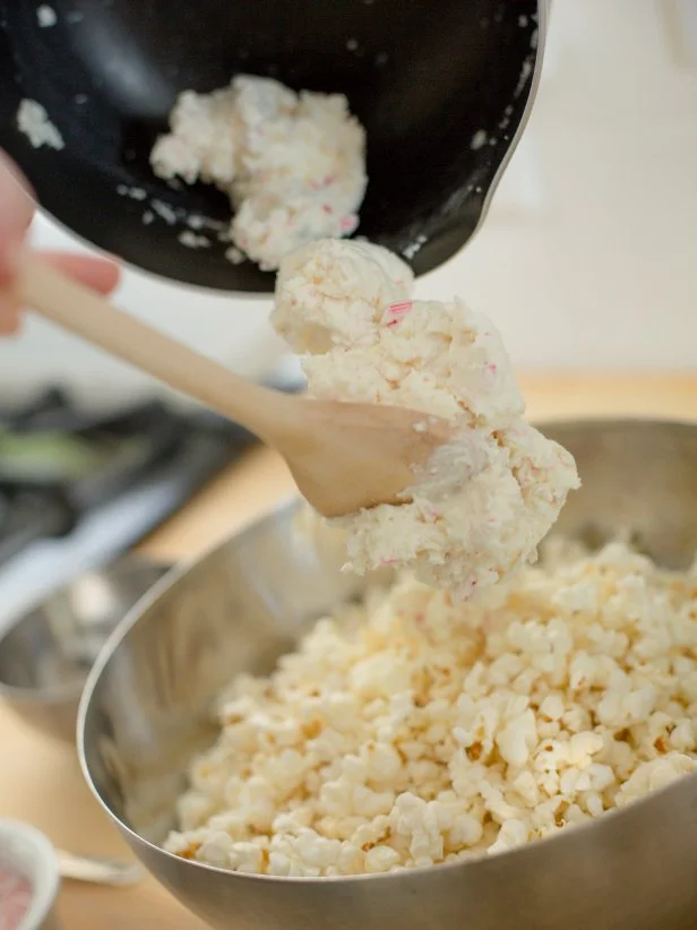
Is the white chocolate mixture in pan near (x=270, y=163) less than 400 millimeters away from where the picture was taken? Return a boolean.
False
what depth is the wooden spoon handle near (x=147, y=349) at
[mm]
654 millimeters
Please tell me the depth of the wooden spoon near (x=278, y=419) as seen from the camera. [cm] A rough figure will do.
65 centimeters
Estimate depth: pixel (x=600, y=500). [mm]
832 millimeters
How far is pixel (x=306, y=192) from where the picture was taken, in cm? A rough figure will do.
71 centimeters
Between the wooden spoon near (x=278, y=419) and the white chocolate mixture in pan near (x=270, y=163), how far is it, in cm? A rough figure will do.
13 centimeters
